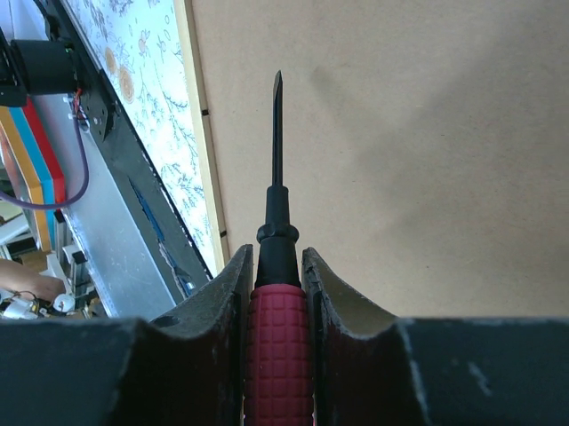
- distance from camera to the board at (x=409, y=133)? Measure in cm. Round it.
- About 15 cm.
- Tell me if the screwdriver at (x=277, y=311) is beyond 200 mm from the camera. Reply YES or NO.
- NO
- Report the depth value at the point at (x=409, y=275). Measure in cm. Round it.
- Roughly 17 cm.
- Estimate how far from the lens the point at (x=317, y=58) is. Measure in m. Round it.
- The point at (x=317, y=58) sits about 0.18 m away.
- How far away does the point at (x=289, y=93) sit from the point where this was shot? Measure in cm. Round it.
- That's 20 cm.
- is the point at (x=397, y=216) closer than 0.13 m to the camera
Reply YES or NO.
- NO
